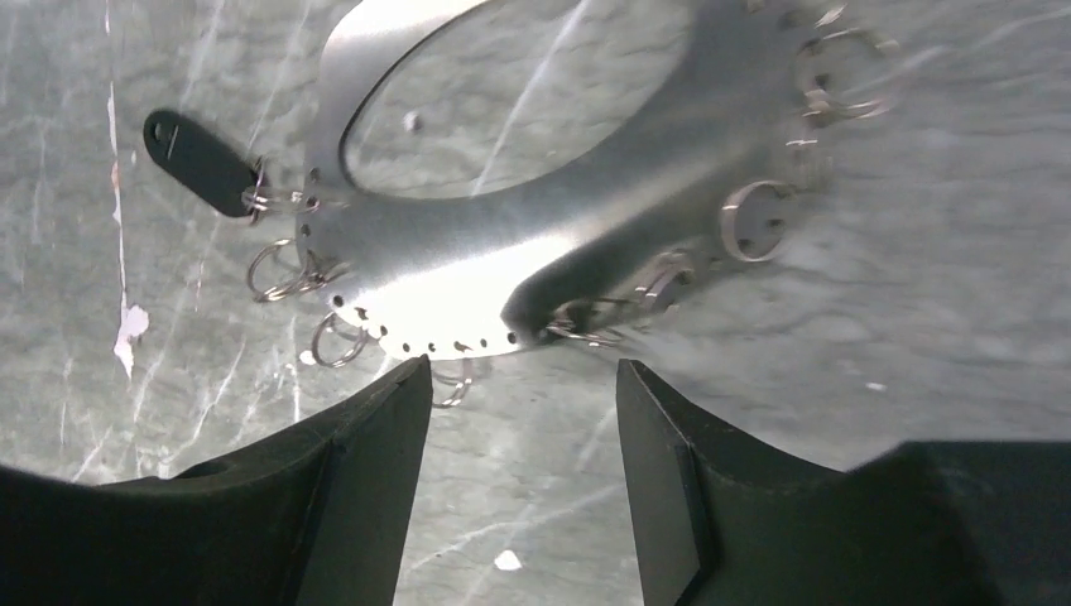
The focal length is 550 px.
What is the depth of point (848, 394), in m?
0.163
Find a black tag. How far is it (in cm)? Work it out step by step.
Position in the image: (191, 154)
Opposite edges: (147, 120), (242, 193)
Apparent span = √((242 - 147)² + (193 - 120)²) = 120 px
Actual span ≈ 4.3 cm
Distance = focal length · actual span / apparent span = 550 · 4.3 / 120 = 19.7 cm
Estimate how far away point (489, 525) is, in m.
0.204
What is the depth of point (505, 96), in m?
0.163
